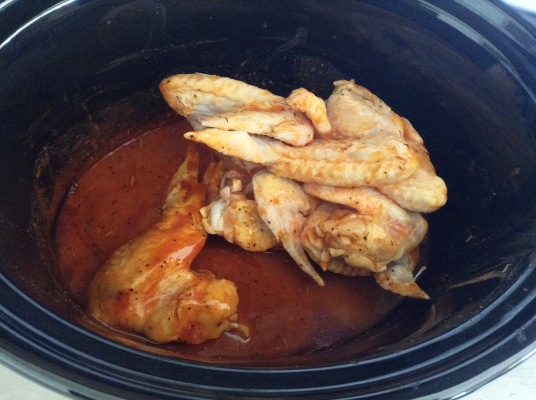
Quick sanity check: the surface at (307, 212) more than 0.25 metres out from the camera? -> yep
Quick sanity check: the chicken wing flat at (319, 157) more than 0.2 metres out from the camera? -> yep
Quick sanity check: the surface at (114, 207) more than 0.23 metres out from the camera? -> yep
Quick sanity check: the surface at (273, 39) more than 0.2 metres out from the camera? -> yep
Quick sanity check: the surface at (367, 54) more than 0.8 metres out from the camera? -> nope
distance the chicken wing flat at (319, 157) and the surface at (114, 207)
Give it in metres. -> 0.154 metres
